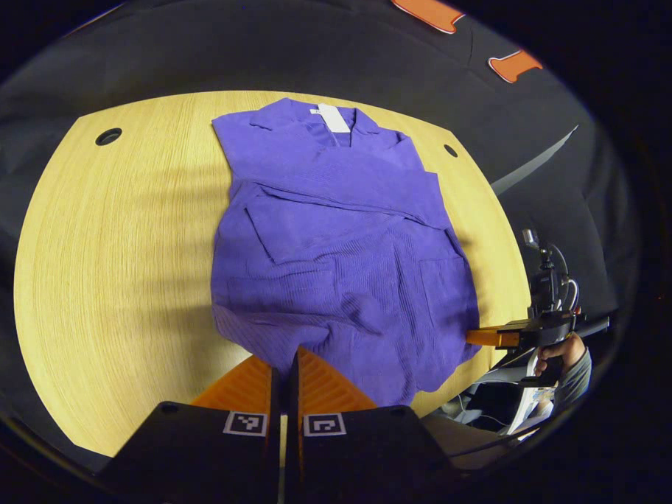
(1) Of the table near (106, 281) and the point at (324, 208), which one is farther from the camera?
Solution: the point at (324, 208)
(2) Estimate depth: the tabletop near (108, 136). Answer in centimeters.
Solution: roughly 23.7 centimeters
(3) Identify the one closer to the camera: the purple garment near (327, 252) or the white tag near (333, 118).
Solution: the purple garment
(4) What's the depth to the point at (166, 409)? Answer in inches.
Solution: roughly 2.1 inches
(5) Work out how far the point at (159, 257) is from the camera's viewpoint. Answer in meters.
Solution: roughly 0.230 meters
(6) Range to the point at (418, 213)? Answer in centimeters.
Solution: roughly 41.9 centimeters
